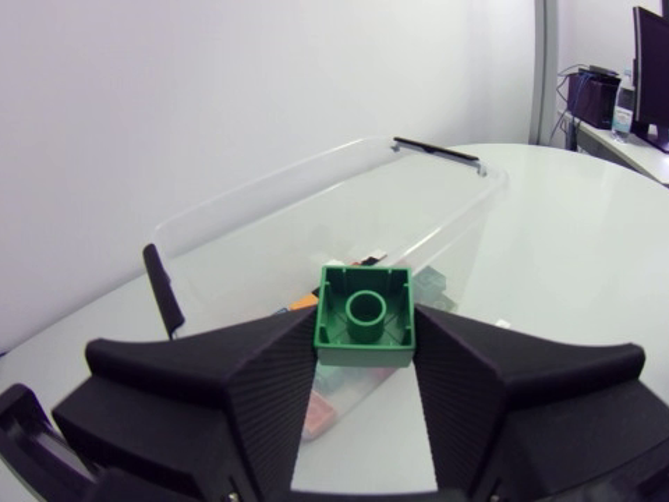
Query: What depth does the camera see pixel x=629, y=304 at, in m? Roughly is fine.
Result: 0.28 m
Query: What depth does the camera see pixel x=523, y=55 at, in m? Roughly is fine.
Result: 0.91 m
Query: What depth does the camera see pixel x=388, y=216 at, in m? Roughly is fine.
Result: 0.39 m
